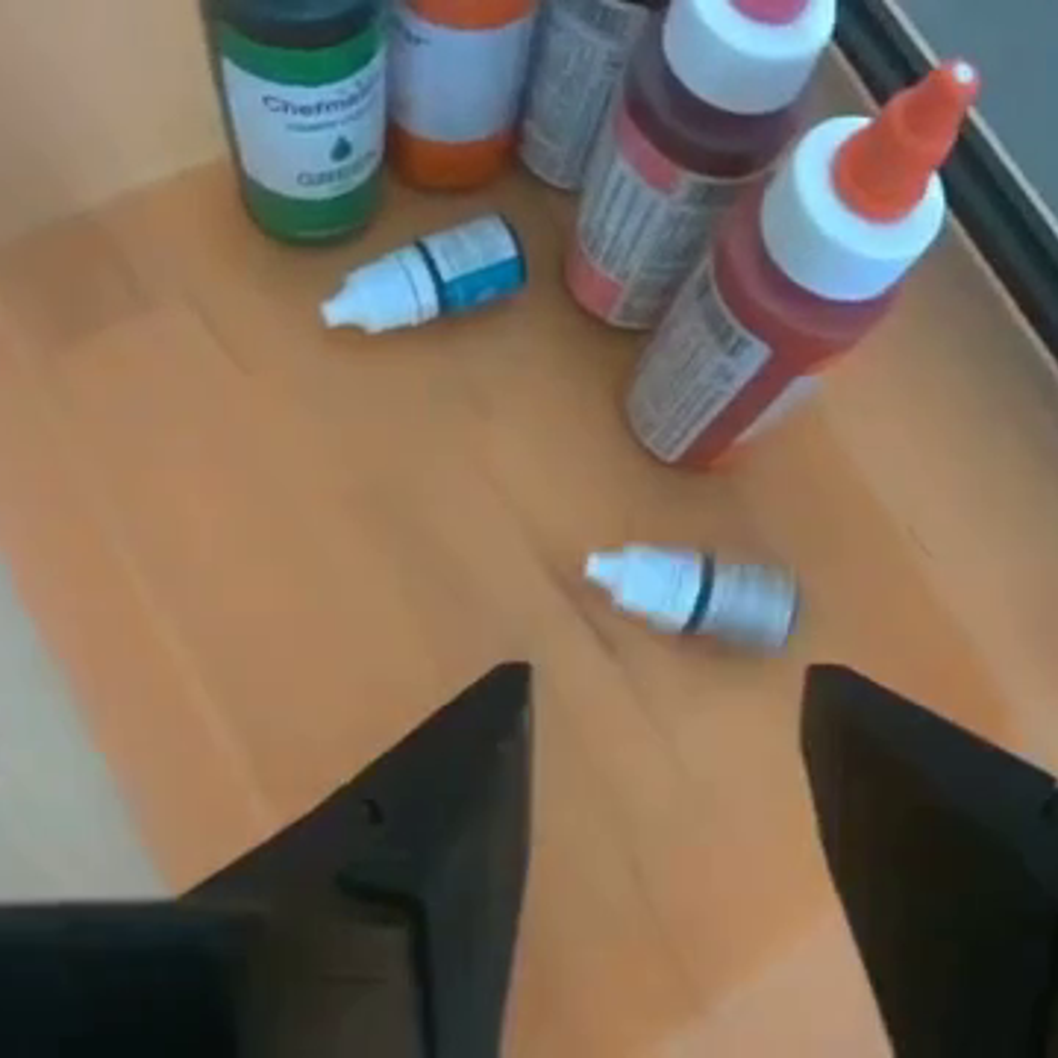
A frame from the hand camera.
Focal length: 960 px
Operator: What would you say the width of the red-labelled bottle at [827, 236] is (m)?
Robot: 0.032 meters
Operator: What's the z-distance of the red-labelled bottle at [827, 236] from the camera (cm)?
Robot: 15.3 centimeters
